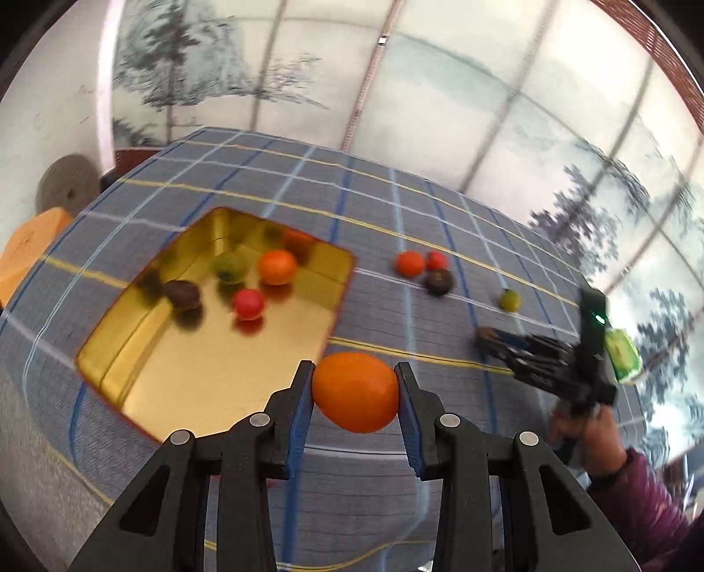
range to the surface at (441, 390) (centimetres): 25.6
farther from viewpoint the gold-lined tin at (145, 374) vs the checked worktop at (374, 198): checked worktop
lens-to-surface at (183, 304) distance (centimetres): 20.9
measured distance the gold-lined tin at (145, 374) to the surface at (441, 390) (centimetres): 28.3
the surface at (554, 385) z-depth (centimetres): 19.4
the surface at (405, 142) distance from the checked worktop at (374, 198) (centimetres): 55.5
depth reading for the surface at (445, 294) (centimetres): 34.2
